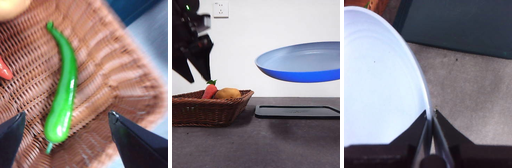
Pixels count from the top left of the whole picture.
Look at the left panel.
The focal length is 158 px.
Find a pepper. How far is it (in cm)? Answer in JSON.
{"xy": [62, 91], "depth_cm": 20.2}
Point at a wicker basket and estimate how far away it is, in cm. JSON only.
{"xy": [117, 73], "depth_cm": 21.8}
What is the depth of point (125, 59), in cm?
20.0
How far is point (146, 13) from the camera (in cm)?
26.3
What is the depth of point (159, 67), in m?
0.255
